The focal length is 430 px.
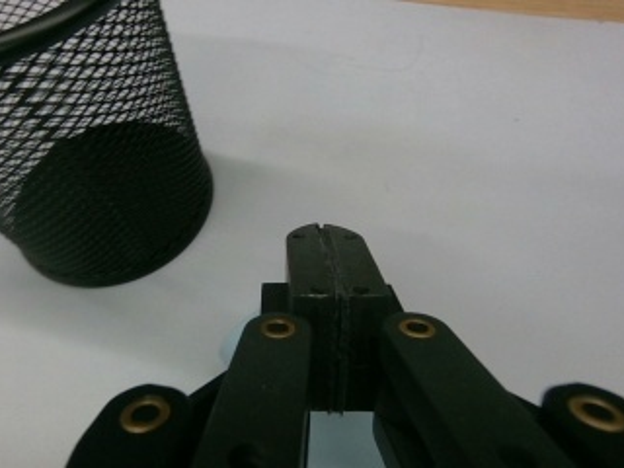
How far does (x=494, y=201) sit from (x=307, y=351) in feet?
0.444

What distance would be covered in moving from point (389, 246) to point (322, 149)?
0.056 m

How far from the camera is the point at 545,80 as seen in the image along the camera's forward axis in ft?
0.705

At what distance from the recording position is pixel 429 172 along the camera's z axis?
0.184 metres

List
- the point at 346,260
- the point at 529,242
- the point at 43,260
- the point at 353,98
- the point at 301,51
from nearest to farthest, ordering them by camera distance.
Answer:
1. the point at 346,260
2. the point at 43,260
3. the point at 529,242
4. the point at 353,98
5. the point at 301,51

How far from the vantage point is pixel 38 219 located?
0.119 m

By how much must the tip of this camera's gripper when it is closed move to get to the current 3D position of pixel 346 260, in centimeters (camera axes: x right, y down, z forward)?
(0.6, -0.1, -2.4)

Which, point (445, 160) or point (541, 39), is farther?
point (541, 39)

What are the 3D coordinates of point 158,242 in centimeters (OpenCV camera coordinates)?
(-5.6, 0.3, 15.1)

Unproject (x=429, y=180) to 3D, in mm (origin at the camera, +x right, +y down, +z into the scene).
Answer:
(49, -22, 181)

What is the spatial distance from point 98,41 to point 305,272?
0.226ft

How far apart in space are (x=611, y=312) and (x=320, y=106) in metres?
0.143

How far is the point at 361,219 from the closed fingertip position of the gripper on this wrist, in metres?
0.062

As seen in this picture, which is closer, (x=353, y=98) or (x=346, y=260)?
(x=346, y=260)

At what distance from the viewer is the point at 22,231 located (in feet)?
0.409

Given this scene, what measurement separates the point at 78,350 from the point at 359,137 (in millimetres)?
143

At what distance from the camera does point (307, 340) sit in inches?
2.70

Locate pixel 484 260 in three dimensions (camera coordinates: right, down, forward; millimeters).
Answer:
(63, 10, 160)

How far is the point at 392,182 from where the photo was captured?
0.593ft

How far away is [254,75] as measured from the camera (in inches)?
8.64

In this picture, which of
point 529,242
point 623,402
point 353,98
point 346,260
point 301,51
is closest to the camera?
point 623,402

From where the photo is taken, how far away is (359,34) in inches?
9.37

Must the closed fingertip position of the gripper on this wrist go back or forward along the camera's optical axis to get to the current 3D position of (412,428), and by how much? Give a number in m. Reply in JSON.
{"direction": "back", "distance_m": 0.045}

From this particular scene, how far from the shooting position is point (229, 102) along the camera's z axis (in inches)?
8.21

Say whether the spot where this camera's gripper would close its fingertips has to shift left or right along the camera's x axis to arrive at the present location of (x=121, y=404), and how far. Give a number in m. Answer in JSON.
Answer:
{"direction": "left", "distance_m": 0.027}

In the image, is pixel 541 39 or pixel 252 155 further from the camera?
pixel 541 39
